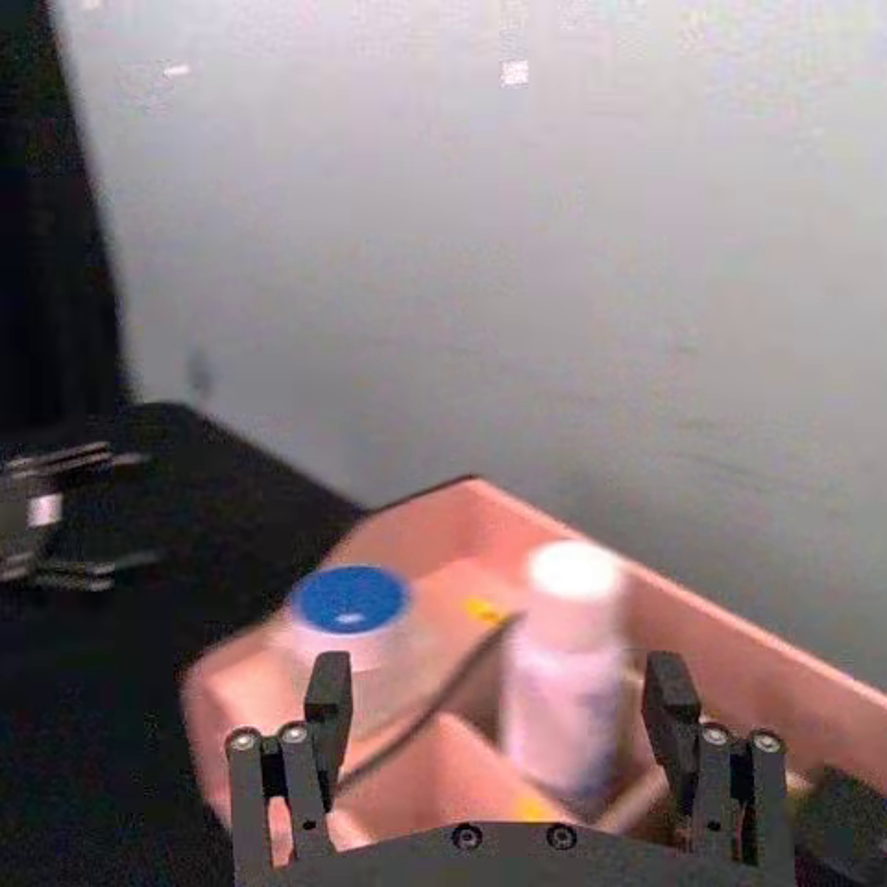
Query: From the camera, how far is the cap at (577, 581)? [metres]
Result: around 0.252m
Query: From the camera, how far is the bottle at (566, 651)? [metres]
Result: around 0.257m
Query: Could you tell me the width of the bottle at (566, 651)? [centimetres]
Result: around 4.5cm
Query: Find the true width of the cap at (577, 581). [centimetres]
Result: around 3.2cm
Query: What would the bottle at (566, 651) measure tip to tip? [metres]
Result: around 0.103m
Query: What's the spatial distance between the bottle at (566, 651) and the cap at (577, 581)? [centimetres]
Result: around 2.7cm
